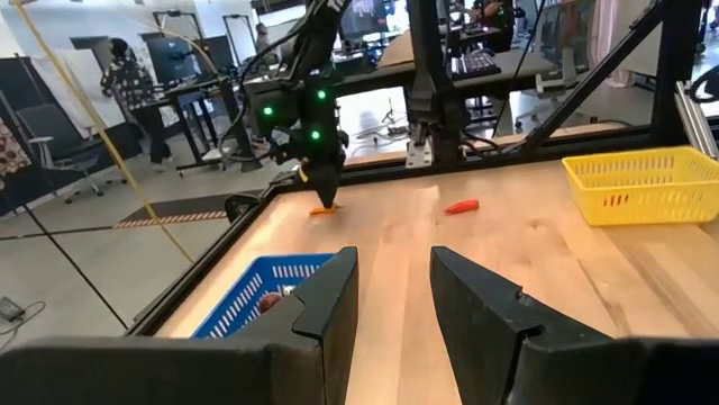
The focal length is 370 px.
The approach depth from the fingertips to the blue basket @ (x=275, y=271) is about 28 centimetres.
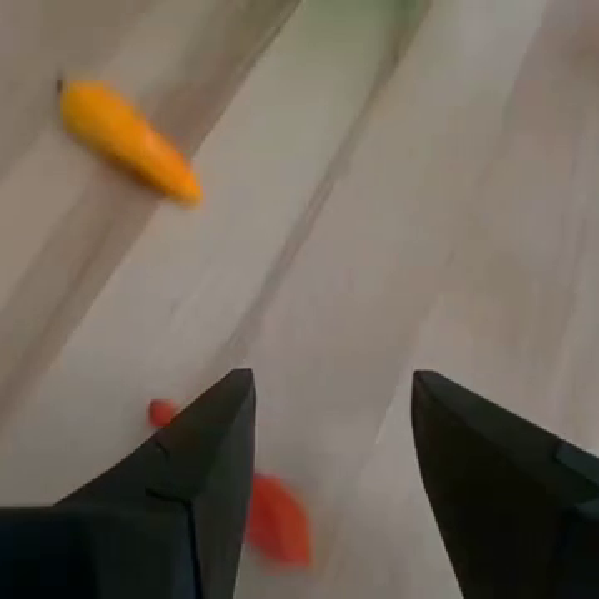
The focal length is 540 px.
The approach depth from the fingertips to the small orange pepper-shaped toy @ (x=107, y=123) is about 8 centimetres.
